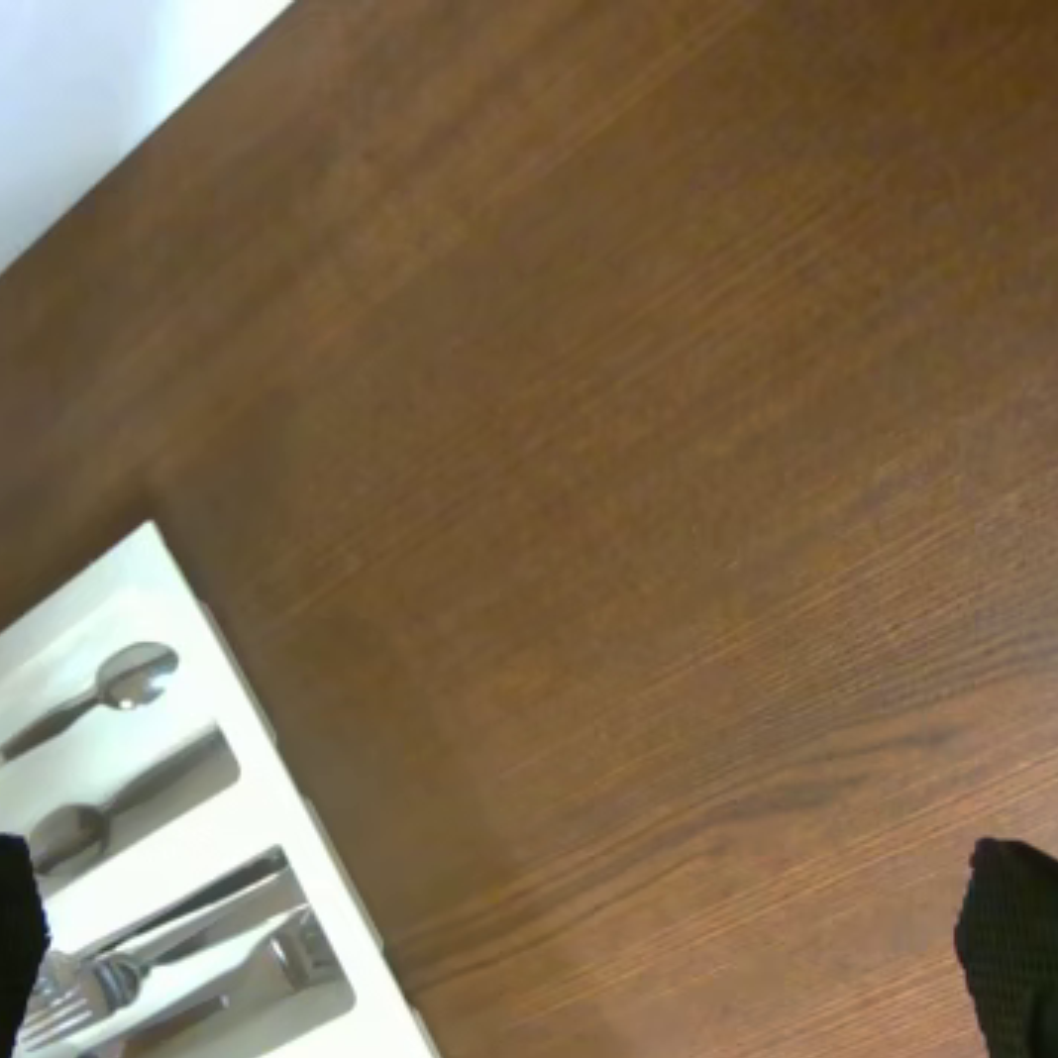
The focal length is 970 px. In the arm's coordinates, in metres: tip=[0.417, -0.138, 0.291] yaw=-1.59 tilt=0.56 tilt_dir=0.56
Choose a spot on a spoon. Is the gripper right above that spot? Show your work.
Spoon: pixel (132, 673)
Where the gripper would land: (741, 643)
Offset right in the picture ≈ -0.285 m
Offset up in the picture ≈ -0.024 m
Picture right, in the arm's axes = (cos(yaw), sin(yaw)) = (cos(-1.59), sin(-1.59)) = (-0.019, -1.000)
Picture up, in the arm's axes = (-sin(yaw), cos(yaw)) = (1.000, -0.019)
Move = offset right × picture right + offset up × picture up = -0.285 × (-0.019, -1.000) + (-0.024) × (1.000, -0.019) = (-0.019, 0.285) m
Goal = tip + move = (0.417, -0.138) + (-0.019, 0.285) = (0.398, 0.147) m
Length of the move = √((-0.019)² + 0.285²) = 0.286 m
Lined up (within 0.02 m)? 0.286 ≥ 0.02, so no
